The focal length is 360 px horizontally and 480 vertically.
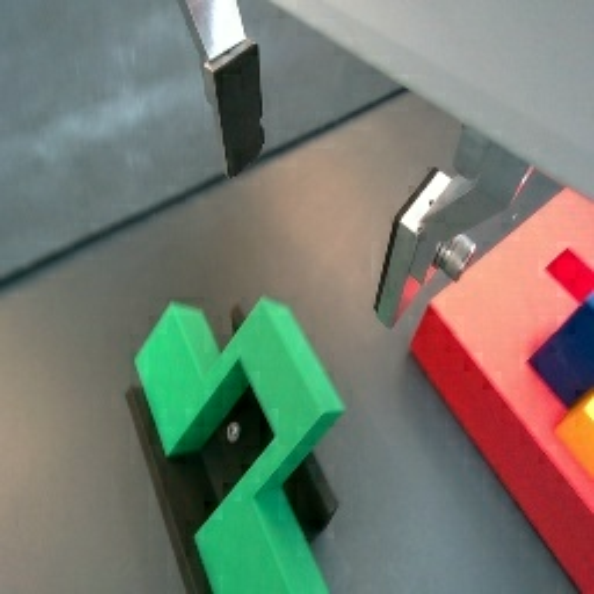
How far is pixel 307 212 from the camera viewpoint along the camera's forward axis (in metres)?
0.37

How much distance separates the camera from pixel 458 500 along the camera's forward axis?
25.5 centimetres

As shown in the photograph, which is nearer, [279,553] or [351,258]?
[279,553]

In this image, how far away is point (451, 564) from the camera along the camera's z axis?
9.33 inches

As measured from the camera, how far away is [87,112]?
326 millimetres

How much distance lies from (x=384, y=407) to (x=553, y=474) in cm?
11.0

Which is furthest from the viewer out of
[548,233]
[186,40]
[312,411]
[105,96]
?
[186,40]

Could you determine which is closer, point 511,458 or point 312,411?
point 312,411

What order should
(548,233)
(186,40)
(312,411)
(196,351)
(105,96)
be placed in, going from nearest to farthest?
(312,411), (196,351), (548,233), (105,96), (186,40)

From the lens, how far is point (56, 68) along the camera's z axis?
0.32 meters

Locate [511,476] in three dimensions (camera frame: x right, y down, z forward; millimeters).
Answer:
(154, 94, 249)

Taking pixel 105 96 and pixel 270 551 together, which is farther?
pixel 105 96

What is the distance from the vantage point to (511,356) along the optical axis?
247mm

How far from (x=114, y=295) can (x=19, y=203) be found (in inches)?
3.94

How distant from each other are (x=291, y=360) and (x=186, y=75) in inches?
10.83

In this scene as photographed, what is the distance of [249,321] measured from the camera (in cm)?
21.0

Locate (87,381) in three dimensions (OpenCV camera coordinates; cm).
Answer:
(-15.8, 5.0, 27.8)

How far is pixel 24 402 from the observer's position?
0.27m

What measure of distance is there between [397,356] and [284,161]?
0.675 ft

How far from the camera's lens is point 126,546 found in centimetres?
23.1

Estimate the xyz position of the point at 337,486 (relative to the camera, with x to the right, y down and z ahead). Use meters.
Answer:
(0.033, 0.101, 0.255)

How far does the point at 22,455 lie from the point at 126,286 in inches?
4.76

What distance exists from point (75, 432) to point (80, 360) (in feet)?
0.15
